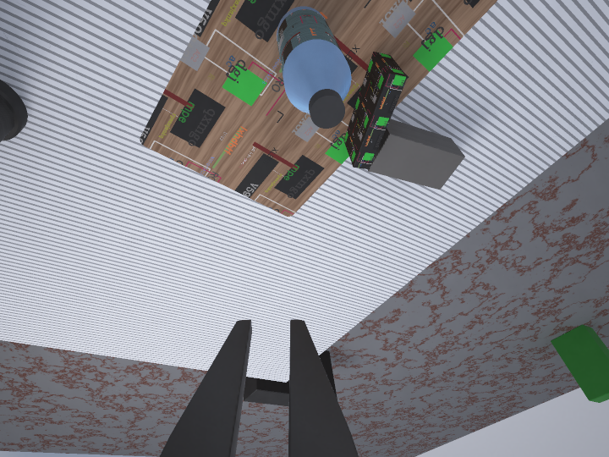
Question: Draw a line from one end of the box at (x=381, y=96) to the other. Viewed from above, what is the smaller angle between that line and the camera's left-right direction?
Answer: 77 degrees.

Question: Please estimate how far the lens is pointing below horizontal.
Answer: 45 degrees.

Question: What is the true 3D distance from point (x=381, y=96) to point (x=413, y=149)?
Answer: 115 millimeters.

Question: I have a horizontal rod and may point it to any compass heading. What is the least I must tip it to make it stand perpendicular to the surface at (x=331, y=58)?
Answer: 26 degrees.

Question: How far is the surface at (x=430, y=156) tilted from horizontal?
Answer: 0 degrees.

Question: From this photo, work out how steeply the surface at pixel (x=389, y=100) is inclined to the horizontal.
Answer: 0 degrees.

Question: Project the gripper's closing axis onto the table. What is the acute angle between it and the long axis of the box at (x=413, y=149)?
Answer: 19 degrees.

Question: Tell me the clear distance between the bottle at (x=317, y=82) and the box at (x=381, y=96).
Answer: 63 millimeters.

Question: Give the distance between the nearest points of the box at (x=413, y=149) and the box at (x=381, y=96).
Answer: 11 millimeters.

